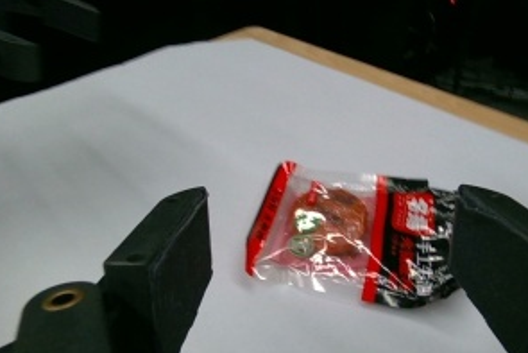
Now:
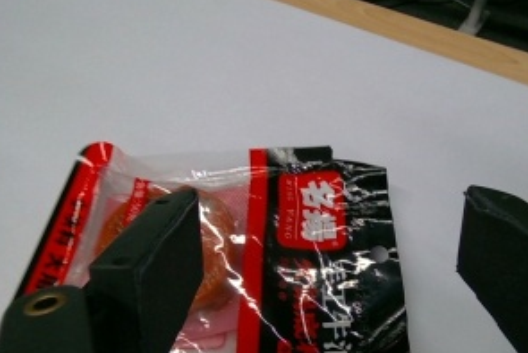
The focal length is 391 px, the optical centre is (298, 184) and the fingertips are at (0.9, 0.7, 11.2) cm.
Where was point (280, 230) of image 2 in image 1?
[393, 220]
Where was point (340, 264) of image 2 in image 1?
[429, 244]
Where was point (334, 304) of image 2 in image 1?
[423, 262]
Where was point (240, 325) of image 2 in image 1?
[369, 264]
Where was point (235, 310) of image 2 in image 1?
[366, 256]
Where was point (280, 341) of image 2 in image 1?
[391, 276]
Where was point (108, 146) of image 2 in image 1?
[293, 163]
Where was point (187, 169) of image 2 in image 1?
[340, 181]
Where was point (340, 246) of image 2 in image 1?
[429, 235]
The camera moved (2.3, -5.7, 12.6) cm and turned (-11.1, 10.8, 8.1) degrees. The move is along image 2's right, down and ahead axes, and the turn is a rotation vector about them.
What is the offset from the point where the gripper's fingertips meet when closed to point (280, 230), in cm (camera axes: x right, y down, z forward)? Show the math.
In image 1: (393, 220)
Lens distortion: small
With the camera's turn undone = (393, 220) rotated by (11.1, -10.8, -8.1) degrees = (316, 136)
Disparity in y = 136 - 230 = -94 px
Pixels from centre = 136 - 184 = -48 px
Depth = (focal length · move down - pixels from centre · move ahead) / disparity = (391 · (-5.7) - (-48) · 12.6) / (-94) = (-2228.7 - (-604.8)) / (-94) = -1623.9 / (-94) = 17.3 cm
Right of the camera = (x - centre x) · depth / focal length = (280 - 298) · 17.3 / 391 = -0.8 cm
Down from the camera = (y - centre y) · depth / focal length = (230 - 184) · 17.3 / 391 = 2.0 cm
Offset = (right, down, depth) - fingertips = (-0.8, 2.0, 17.3) - (0.9, 0.7, 11.2) = (-1.7, 1.3, 6.1) cm
Between the fingers? no
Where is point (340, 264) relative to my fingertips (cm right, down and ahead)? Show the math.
In image 1: (429, 244)
Lens distortion: small
With the camera's turn undone = (429, 244) rotated by (11.1, -10.8, -8.1) degrees = (352, 154)
Disparity in y = 154 - 264 = -110 px
Pixels from centre = 154 - 184 = -30 px
Depth = (focal length · move down - pixels from centre · move ahead) / disparity = (391 · (-5.7) - (-30) · 12.6) / (-110) = (-2228.7 - (-378)) / (-110) = -1850.7 / (-110) = 16.8 cm
Right of the camera = (x - centre x) · depth / focal length = (340 - 298) · 16.8 / 391 = 1.8 cm
Down from the camera = (y - centre y) · depth / focal length = (264 - 184) · 16.8 / 391 = 3.4 cm
Offset = (right, down, depth) - fingertips = (1.8, 3.4, 16.8) - (0.9, 0.7, 11.2) = (0.9, 2.7, 5.6) cm
Between the fingers? no
